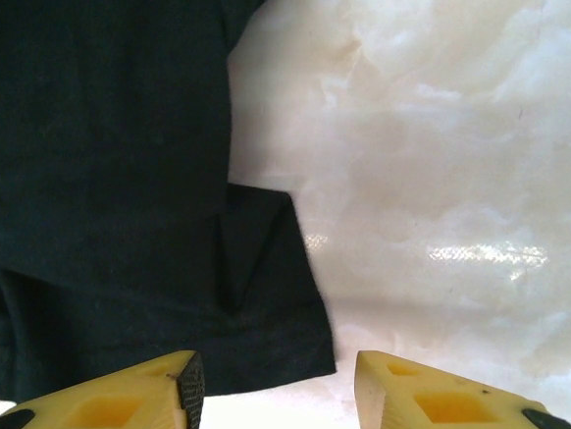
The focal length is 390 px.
Camera distance of pixel column 514, row 94? Report lengths in mm.
Roughly 117 mm from the viewpoint.

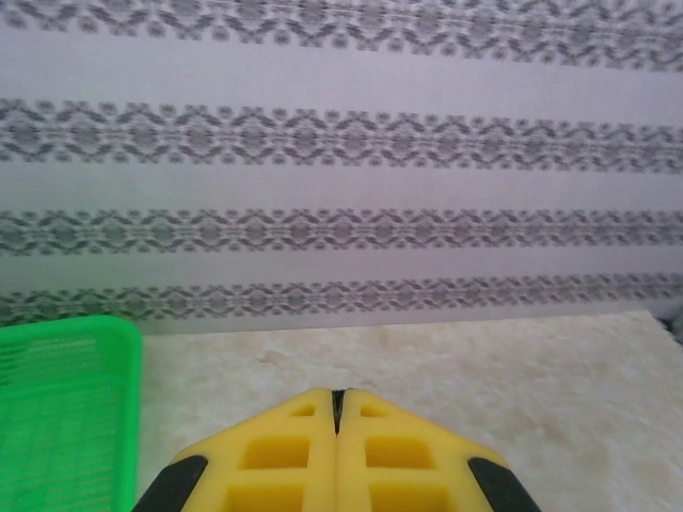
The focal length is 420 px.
Camera distance of pixel column 542, row 435? Report lengths in mm.
Roughly 598 mm from the viewpoint.

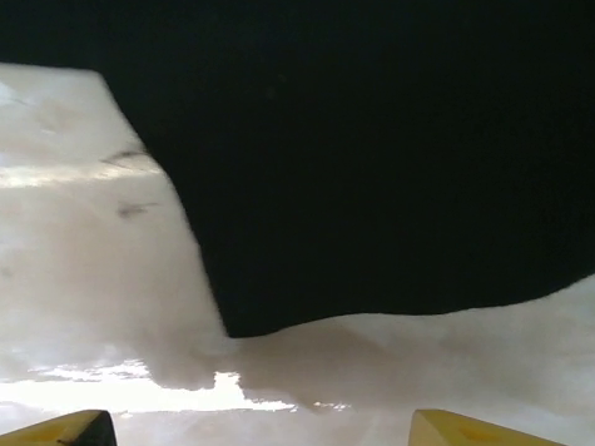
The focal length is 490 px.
Camera distance of pixel column 153, row 323? Report lengths in mm.
Roughly 123 mm from the viewpoint.

